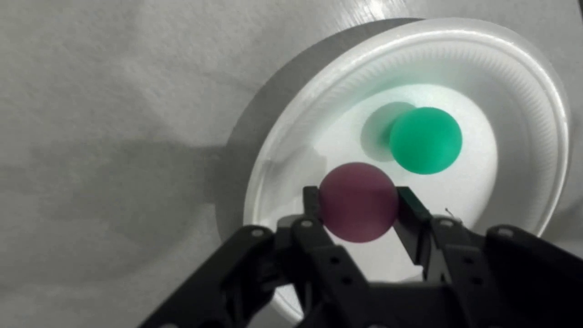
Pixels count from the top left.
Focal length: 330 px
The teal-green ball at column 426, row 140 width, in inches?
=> 1.5
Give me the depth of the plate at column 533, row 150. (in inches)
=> 8.8
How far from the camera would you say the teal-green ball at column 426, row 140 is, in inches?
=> 7.1
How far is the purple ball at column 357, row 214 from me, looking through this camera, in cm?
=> 14.7
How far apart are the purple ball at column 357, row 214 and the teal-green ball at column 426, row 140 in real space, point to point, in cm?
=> 6.4
